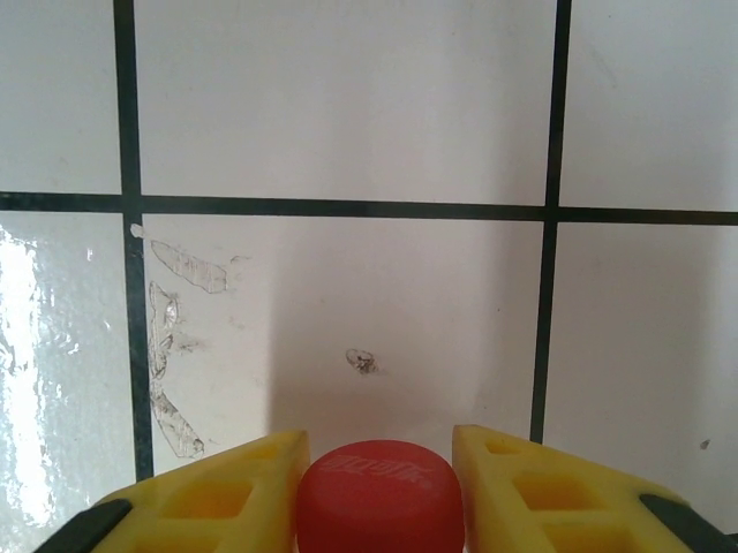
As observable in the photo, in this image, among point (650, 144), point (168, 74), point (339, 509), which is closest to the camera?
point (339, 509)

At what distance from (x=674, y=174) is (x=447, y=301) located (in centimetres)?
7.2

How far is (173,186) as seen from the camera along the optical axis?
99 millimetres

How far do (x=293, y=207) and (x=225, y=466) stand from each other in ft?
0.186

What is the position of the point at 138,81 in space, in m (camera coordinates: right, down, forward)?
(-0.049, -0.042, 0.095)

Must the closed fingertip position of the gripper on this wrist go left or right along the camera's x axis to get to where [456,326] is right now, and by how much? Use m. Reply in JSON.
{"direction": "right", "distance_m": 0.020}

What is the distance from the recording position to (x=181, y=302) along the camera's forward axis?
10.3 cm

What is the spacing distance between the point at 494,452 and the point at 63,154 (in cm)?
10.3

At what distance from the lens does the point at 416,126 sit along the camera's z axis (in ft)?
0.353

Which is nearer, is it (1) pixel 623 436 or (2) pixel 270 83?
(2) pixel 270 83

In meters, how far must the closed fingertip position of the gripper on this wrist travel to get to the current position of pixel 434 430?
0.030

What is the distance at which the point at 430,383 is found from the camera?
0.116 m

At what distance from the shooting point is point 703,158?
0.123 meters

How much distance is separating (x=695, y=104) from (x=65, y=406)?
0.570 feet

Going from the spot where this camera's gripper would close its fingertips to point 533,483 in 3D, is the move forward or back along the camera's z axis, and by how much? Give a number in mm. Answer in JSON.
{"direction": "back", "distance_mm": 23}

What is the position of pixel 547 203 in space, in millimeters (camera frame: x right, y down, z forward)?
(46, -20, 116)

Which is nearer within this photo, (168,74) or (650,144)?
(168,74)

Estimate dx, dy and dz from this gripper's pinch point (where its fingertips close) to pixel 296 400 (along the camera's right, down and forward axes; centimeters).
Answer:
(-2.0, -0.5, 1.8)

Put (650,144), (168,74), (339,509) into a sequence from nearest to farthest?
(339,509) → (168,74) → (650,144)

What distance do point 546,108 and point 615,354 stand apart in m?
0.069

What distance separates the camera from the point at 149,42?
3.74 inches

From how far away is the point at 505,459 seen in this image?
73mm

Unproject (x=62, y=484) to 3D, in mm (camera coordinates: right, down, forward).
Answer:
(-70, 46, 103)

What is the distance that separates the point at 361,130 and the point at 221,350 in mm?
60

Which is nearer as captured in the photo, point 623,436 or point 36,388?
point 36,388

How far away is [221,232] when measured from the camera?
0.102 metres

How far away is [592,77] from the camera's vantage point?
4.49 inches
